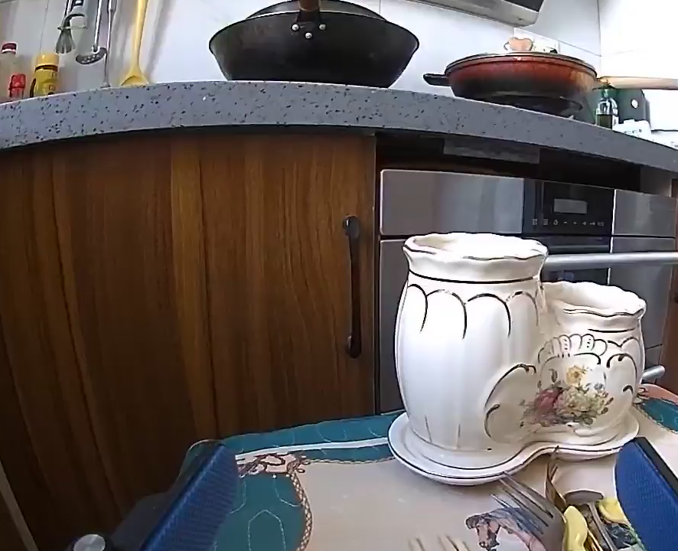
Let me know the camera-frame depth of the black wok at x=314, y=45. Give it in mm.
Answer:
637
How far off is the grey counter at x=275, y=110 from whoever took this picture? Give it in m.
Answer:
0.432
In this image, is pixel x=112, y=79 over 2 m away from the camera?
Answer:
no
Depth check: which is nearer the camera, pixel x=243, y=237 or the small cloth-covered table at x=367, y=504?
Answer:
small cloth-covered table at x=367, y=504
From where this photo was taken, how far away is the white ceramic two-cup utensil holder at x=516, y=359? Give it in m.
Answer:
0.240
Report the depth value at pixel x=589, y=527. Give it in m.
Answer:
0.216
